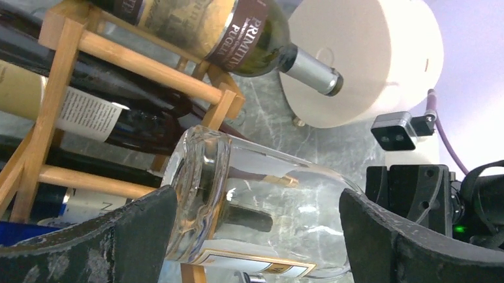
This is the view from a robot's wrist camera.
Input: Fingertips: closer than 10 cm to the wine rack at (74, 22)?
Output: Nope
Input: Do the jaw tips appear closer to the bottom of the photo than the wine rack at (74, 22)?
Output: Yep
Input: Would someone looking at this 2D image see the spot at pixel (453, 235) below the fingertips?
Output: Yep
